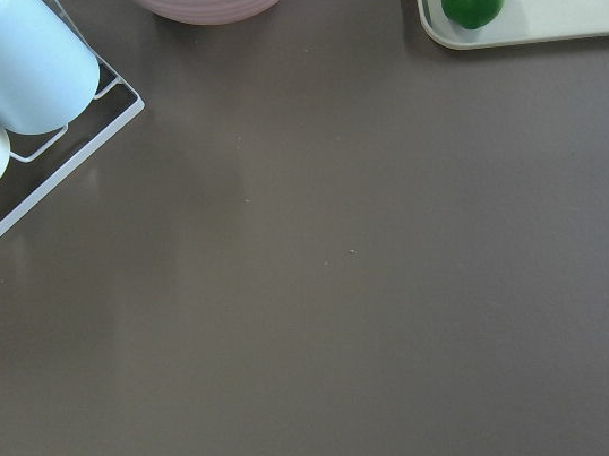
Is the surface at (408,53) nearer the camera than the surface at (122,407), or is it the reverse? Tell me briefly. The surface at (122,407) is closest.
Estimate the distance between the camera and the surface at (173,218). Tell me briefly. I'd estimate 41.0 centimetres.
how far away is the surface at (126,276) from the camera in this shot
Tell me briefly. Looks like 40.0 centimetres.
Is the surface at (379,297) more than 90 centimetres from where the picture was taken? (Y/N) N.
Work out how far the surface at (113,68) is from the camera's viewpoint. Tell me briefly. About 43.6 centimetres from the camera.
